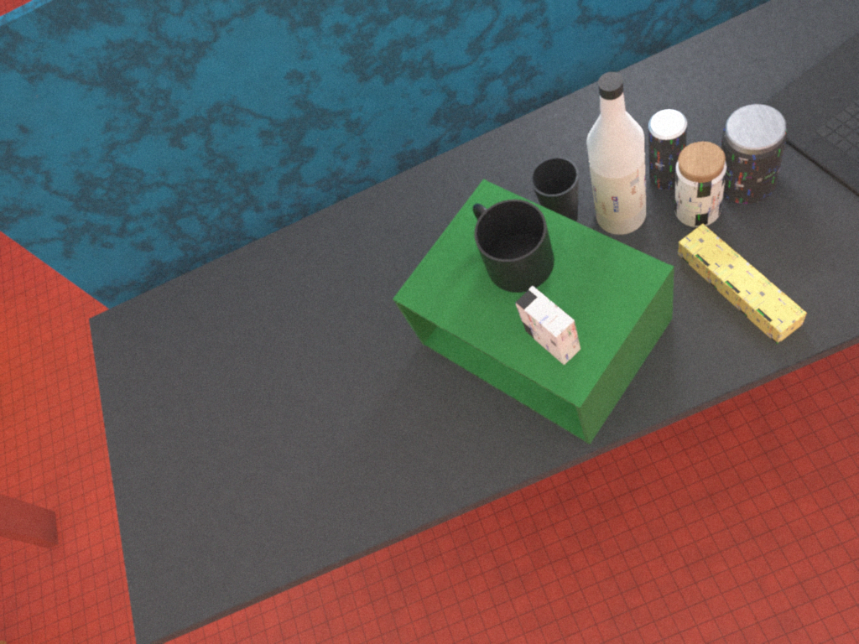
Query: From where this photo was taken, how far away is the jar at (700, 184) (mm)? A rough figure will do.
Result: 1090 mm.
Query: Which is closest to the camera between the mug at (513, 240) and the point at (371, 206)?
Result: The mug at (513, 240).
Query: Could you check if the bottle at (616, 161) is closer to the camera than 3000 mm?
Result: Yep.
Query: Please tell me the depth of the can at (665, 147) as seen from the camera. Report lengths in mm. A rough figure will do.
Result: 1132 mm.
Query: The point at (765, 195) is how far from the camera (mm)? A rough figure will do.
Result: 1167 mm.
Query: Is the point at (508, 355) nearer than 1500 mm to the camera or not?
Result: Yep.
Query: Depth reading at the point at (622, 368) (mm)? A rough figure will do.
Result: 1038 mm.
Query: From the camera, how far is the point at (445, 156) (mm)? A rough figure will do.
Result: 1370 mm.
